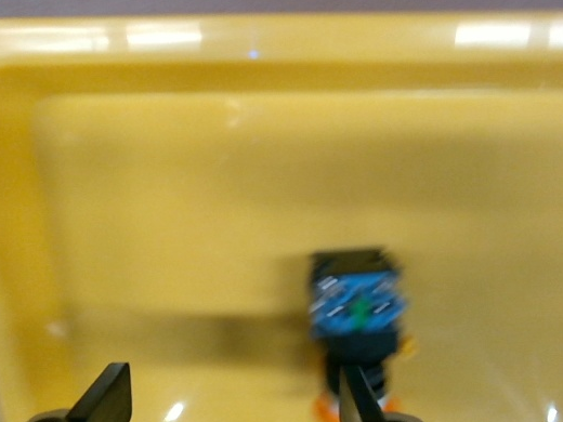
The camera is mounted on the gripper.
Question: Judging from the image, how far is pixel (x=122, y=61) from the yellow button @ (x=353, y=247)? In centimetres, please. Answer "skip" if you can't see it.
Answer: skip

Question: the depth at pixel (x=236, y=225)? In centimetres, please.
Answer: 18.3 cm

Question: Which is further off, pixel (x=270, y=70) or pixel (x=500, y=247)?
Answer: pixel (x=500, y=247)

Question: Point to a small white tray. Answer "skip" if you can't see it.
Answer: skip

